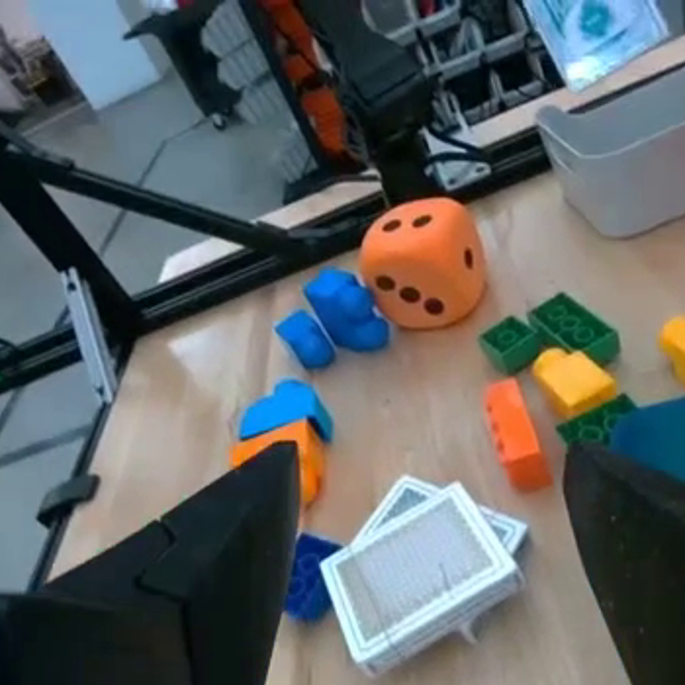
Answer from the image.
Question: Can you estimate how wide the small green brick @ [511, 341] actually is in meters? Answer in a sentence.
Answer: To grasp the small green brick @ [511, 341], the gripper must open about 0.037 m.

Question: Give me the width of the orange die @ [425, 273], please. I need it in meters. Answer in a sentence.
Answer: The orange die @ [425, 273] is approximately 0.098 m in width.

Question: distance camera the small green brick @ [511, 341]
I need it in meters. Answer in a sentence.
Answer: Measured from the camera, the small green brick @ [511, 341] is 0.441 m away.

